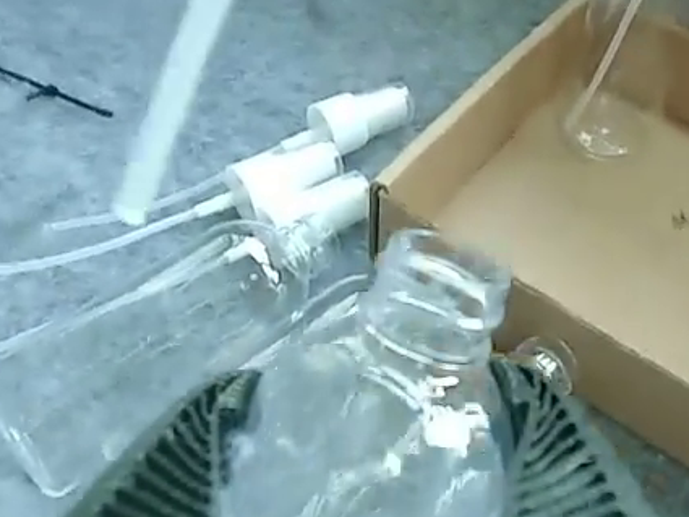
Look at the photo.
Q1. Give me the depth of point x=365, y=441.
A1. I'd estimate 4.3 in.

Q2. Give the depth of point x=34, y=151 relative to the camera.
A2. 11.9 in.

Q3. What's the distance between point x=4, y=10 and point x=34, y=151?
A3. roughly 4.2 in

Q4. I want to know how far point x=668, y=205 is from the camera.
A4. I'd say 11.0 in.

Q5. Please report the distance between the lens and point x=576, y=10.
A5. Depth: 11.6 in.

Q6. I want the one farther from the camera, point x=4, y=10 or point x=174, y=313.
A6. It's point x=4, y=10.

